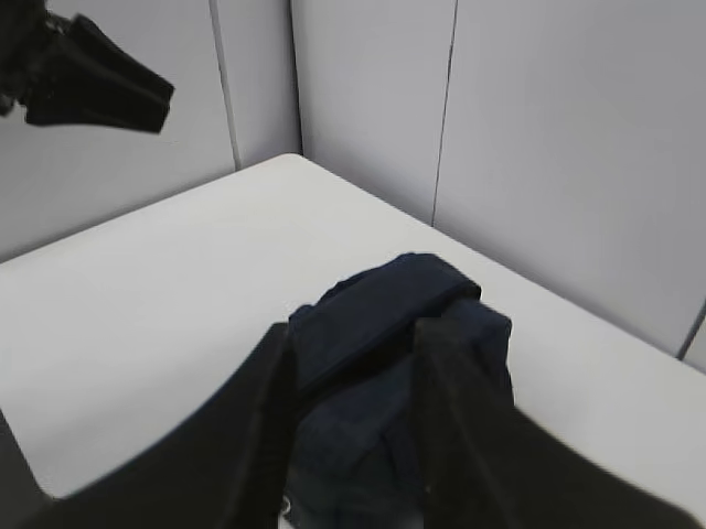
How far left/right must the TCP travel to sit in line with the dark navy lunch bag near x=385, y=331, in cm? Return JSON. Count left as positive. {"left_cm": -2.9}
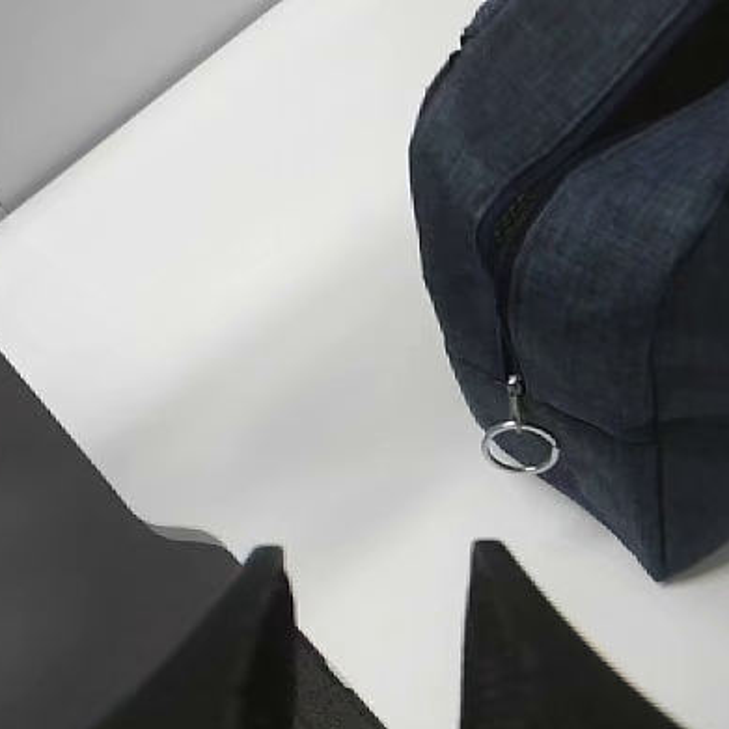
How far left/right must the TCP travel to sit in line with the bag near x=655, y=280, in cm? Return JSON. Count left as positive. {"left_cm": -7.7}
